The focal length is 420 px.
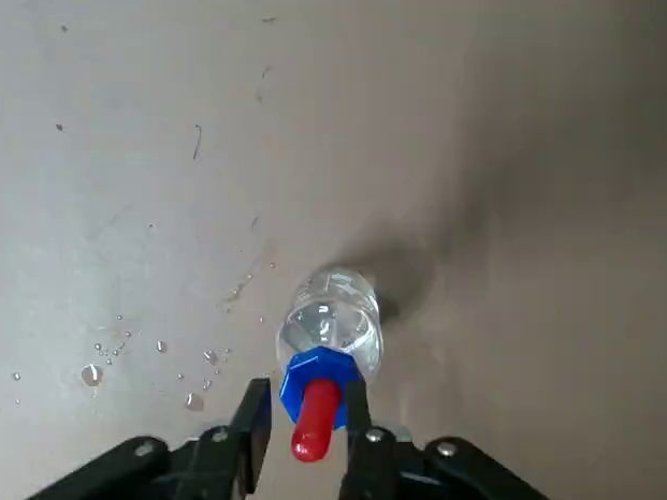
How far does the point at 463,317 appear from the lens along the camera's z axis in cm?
27.3

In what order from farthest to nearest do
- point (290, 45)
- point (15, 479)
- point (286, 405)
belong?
point (15, 479)
point (290, 45)
point (286, 405)

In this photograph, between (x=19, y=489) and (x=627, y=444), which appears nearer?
(x=627, y=444)

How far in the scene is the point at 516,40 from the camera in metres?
0.23

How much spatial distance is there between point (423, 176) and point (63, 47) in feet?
0.74

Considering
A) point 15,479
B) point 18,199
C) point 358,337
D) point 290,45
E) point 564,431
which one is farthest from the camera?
point 15,479

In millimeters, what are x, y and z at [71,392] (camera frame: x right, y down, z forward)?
(-189, 103, 295)

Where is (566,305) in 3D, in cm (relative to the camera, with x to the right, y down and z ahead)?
(15.1, 3.6, 26.8)

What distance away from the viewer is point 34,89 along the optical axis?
249 mm

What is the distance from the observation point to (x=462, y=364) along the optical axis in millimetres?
280

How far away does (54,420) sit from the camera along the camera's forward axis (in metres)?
0.30

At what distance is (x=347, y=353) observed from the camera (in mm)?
181

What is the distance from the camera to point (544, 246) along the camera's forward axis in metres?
0.26

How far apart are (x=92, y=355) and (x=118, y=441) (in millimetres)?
70

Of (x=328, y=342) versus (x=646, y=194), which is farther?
(x=646, y=194)

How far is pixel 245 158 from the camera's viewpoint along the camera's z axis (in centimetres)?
25.4

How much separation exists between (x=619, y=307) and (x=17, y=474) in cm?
44.9

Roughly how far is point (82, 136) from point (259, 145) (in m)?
0.11

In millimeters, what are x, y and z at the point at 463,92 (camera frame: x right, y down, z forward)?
(75, -91, 242)

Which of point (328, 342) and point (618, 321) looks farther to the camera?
point (618, 321)

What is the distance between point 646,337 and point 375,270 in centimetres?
18.5

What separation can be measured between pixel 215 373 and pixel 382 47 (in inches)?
9.29

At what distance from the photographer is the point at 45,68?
24.6cm
